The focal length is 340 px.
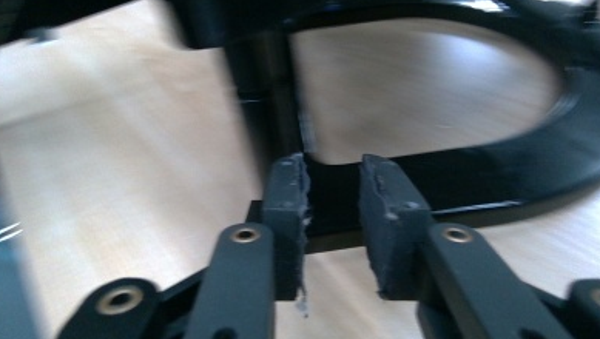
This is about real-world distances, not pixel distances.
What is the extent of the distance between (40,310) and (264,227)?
0.13 meters

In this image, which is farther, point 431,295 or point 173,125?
point 173,125

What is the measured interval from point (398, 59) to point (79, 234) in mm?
234

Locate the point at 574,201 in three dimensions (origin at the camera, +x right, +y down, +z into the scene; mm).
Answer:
(123, 14, 147)

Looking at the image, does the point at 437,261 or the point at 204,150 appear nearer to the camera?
the point at 437,261

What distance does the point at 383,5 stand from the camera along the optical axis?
0.979 ft

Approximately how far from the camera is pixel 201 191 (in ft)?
0.59

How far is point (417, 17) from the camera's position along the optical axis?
298mm

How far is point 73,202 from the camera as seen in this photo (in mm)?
185

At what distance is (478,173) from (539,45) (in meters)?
0.15

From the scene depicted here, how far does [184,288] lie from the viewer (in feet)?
0.21

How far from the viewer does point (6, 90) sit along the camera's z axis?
287 mm

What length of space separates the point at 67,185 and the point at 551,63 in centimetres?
32.1

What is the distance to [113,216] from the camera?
0.571 feet

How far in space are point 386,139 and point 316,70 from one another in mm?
92

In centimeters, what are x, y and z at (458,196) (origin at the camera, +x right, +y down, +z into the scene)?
(6.7, 1.1, 14.0)

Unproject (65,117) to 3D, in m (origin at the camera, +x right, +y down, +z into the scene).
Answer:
(-0.173, -0.038, 0.247)

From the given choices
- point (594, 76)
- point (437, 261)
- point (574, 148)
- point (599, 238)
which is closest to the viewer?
point (437, 261)

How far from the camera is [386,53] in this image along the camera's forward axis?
0.26 metres

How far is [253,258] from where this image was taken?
64 millimetres

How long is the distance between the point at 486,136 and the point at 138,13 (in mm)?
393

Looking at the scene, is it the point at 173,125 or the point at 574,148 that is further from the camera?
the point at 173,125

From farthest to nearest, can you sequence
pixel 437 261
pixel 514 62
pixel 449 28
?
pixel 449 28, pixel 514 62, pixel 437 261
